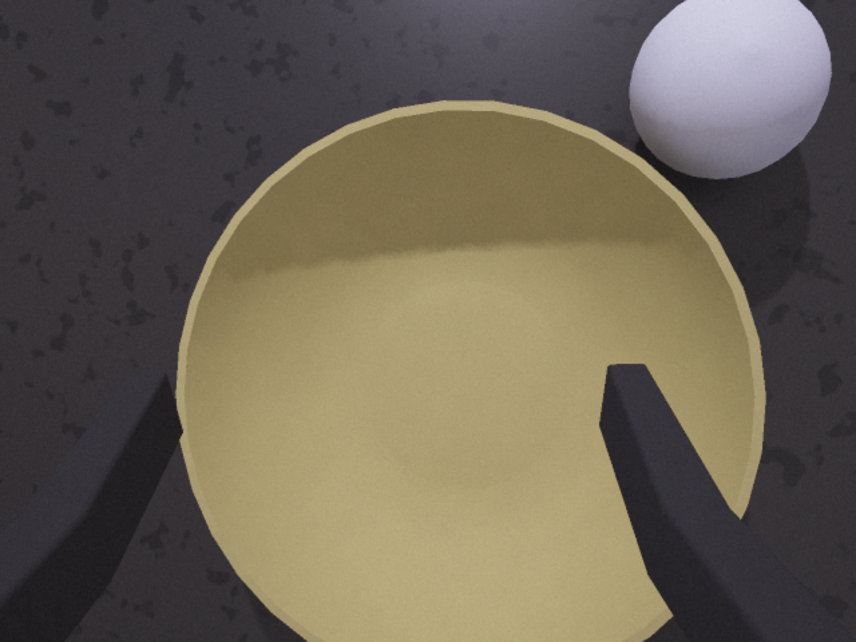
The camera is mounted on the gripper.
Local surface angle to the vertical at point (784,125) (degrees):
40 degrees
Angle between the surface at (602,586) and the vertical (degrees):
38 degrees
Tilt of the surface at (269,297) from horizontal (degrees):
45 degrees
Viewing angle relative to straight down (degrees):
10 degrees
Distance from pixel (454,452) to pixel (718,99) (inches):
5.7 inches
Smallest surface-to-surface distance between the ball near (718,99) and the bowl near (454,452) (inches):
0.4 inches
